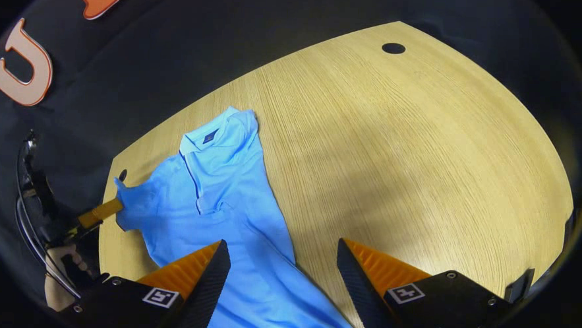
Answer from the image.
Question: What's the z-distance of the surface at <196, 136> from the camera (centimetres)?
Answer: That's 44.1 centimeters.

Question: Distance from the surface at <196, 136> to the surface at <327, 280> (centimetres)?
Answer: Just about 41.2 centimeters.

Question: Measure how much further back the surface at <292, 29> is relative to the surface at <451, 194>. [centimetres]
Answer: Just about 18.9 centimeters.

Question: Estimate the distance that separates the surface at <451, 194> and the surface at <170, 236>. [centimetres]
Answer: Around 45.7 centimeters, point to point.

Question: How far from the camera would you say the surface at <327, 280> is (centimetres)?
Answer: The depth is 21.8 centimeters.

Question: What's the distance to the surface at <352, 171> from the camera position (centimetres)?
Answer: It's 28.2 centimeters away.

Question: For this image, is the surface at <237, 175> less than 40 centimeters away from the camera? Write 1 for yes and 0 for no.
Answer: 1

